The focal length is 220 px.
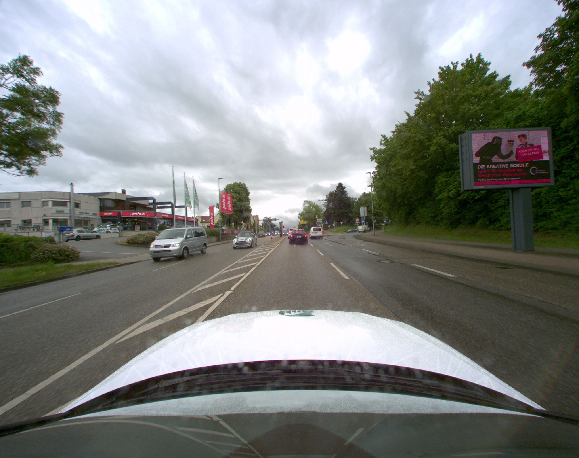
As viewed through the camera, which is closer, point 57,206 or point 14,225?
point 14,225

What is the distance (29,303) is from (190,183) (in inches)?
997

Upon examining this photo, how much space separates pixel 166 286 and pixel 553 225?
20.4m

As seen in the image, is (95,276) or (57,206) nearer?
(95,276)

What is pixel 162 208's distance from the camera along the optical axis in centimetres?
5909

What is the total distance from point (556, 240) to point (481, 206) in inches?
244

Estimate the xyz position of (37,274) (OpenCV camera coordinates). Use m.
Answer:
(-9.86, 1.78, 8.34)

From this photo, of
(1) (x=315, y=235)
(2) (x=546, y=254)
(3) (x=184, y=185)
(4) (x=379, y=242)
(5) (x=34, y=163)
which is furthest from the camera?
(1) (x=315, y=235)

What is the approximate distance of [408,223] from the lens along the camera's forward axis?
35807 millimetres

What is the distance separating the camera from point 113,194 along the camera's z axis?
4177 cm

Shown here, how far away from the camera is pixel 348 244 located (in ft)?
64.9

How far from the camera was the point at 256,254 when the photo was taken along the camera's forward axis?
13.6m

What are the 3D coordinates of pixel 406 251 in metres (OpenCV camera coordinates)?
(6.98, 1.42, 13.42)

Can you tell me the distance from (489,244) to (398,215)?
24.3 metres

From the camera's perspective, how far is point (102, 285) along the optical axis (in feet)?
23.3

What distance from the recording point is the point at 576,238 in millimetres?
11615

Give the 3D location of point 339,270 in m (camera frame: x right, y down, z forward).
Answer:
(1.67, 1.51, 7.80)

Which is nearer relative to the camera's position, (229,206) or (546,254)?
(546,254)

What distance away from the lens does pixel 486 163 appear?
33.4ft

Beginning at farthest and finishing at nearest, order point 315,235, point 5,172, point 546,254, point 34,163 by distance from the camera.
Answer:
point 315,235
point 546,254
point 34,163
point 5,172

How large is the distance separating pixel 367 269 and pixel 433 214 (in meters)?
22.9

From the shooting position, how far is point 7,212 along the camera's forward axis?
33.5 metres

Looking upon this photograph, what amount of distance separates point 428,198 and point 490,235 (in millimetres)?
11663
